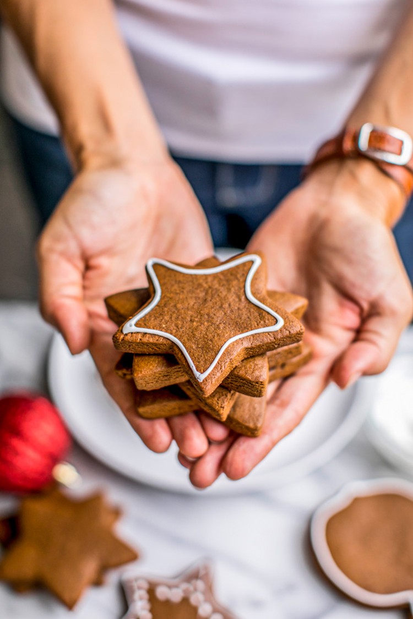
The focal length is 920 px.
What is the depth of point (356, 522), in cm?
55.2
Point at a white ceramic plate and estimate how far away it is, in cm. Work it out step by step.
Location: (164, 467)
Edge pixels: (63, 415), (341, 447)
Size in pixels = √((341 - 63)² + (447 - 415)²) = 280 px
True size ≈ 17.9 cm
Distance from the camera = focal length × true size / size in pixels = 920 × 17.9 / 280 = 58.8 cm
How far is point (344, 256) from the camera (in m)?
0.53
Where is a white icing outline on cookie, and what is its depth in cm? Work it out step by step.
Location: (202, 271)
Edge pixels: (123, 326), (275, 312)
Size in pixels = √((275 - 123)² + (326 - 312)²) = 153 px
True size ≈ 8.0 cm
Distance from the camera = focal length × true size / size in pixels = 920 × 8.0 / 153 = 48.1 cm
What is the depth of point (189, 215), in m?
0.59
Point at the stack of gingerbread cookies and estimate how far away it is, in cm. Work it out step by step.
Location: (207, 340)
Edge pixels: (114, 337), (309, 350)
Size in pixels = √((309 - 114)² + (350 - 337)²) = 195 px
True size ≈ 10.0 cm
Distance from the camera = focal length × true size / size in pixels = 920 × 10.0 / 195 = 47.2 cm
